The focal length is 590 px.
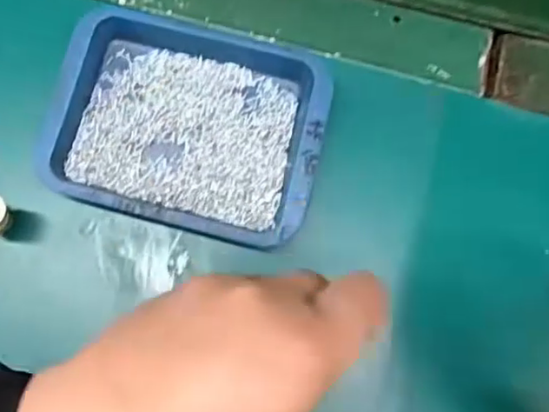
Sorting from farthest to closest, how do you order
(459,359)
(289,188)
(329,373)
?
1. (459,359)
2. (289,188)
3. (329,373)

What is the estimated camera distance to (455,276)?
0.374 m

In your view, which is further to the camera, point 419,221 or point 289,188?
point 419,221

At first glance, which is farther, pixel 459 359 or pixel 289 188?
pixel 459 359

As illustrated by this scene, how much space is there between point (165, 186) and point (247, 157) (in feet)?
0.169

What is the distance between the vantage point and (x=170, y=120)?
35.1 centimetres

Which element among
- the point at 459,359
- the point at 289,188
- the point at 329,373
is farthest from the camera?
the point at 459,359

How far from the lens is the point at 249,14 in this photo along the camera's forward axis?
37.4cm

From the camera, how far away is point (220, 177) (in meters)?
0.346

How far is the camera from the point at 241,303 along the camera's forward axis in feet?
0.666

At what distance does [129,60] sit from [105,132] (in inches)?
1.97

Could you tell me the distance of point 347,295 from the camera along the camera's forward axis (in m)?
0.219

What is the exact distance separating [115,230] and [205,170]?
0.211ft

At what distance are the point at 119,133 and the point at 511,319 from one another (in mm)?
253

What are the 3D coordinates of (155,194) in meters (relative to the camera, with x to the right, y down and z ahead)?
(-0.071, -0.007, 0.336)

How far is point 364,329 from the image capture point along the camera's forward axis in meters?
0.214

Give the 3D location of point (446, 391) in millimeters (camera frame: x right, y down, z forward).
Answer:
(96, 106, 370)

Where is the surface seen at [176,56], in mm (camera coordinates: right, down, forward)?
(-63, -95, 359)

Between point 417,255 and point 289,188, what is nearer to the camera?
point 289,188

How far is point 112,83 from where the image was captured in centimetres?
35.2

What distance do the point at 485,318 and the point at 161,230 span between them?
0.644ft

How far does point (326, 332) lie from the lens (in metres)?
0.203

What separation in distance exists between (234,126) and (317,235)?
0.274 ft
